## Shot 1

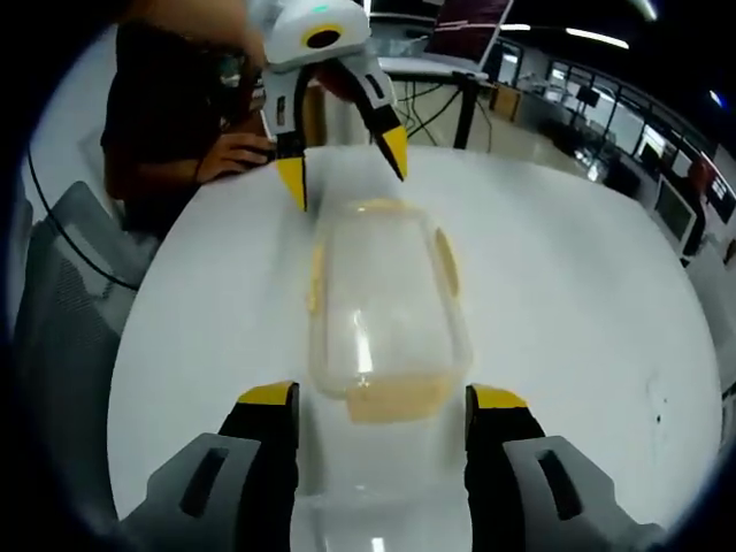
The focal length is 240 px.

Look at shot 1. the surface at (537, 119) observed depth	2.931m
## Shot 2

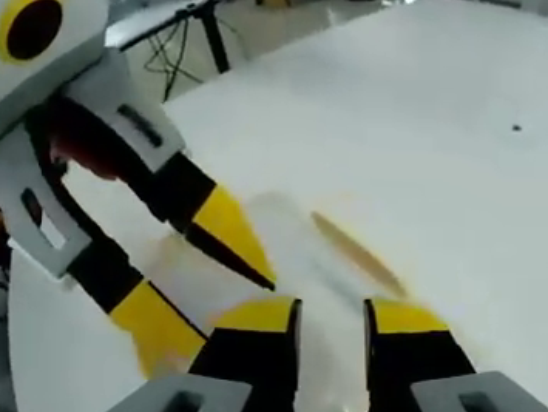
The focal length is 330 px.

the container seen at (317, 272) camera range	0.235m
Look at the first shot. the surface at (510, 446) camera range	0.052m
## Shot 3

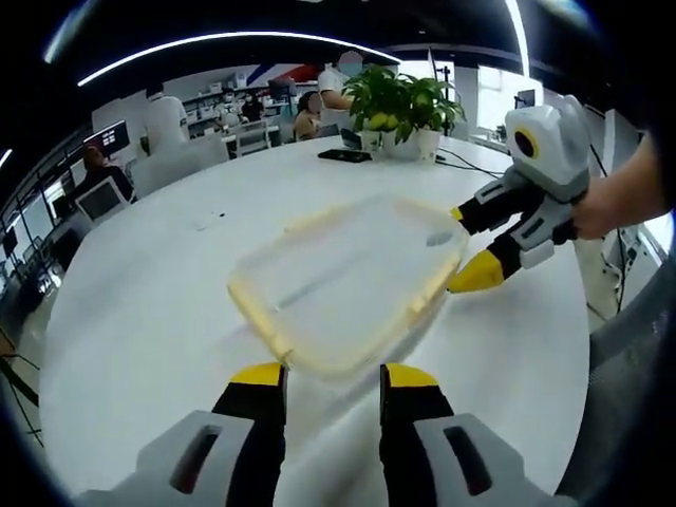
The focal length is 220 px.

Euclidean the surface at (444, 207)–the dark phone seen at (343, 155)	0.406m
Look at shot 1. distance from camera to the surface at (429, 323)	0.173m
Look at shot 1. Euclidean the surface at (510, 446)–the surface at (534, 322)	0.154m
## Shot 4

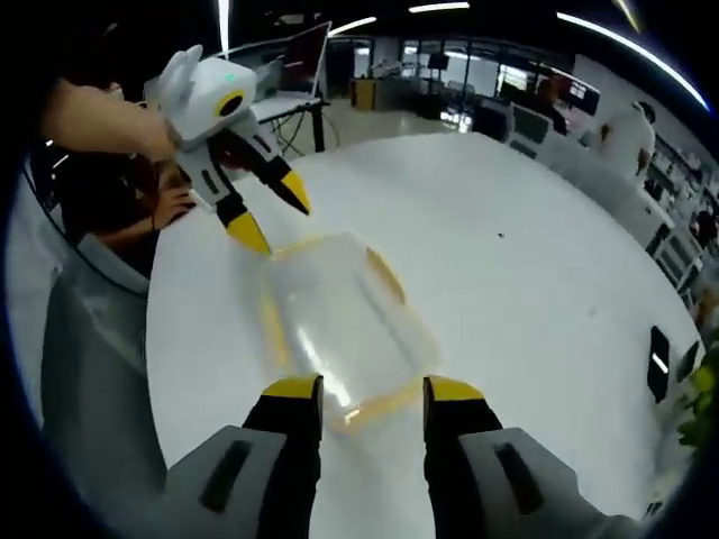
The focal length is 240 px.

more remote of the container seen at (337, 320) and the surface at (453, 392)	the container seen at (337, 320)
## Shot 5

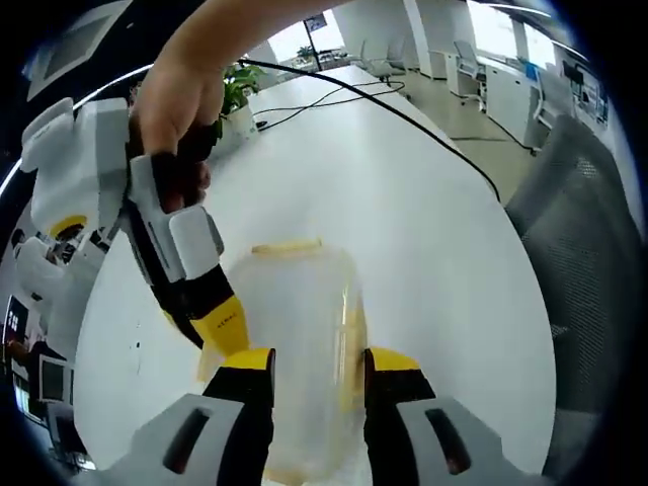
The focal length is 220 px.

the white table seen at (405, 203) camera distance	0.259m
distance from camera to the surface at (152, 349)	0.236m
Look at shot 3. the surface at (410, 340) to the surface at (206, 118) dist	5.925m
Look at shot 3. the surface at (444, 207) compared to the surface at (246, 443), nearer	the surface at (246, 443)
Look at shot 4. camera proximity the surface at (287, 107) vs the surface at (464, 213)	the surface at (464, 213)
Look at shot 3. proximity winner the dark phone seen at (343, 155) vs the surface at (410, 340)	the surface at (410, 340)
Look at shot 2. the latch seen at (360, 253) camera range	0.232m
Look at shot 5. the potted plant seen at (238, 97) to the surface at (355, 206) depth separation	0.191m
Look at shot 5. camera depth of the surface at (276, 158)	0.426m
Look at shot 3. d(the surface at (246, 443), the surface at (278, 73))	6.819m
